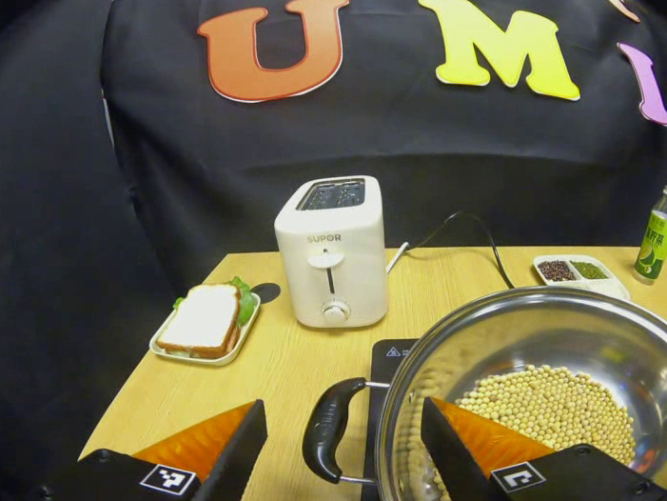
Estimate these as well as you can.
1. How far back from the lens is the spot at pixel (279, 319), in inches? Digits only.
15.3
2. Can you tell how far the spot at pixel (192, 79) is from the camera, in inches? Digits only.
18.6
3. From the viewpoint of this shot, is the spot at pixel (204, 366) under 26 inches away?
Yes.
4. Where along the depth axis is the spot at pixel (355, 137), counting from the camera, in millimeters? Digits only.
515
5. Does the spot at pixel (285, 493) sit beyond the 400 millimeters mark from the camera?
No.
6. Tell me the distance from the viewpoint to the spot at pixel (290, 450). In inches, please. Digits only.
8.3
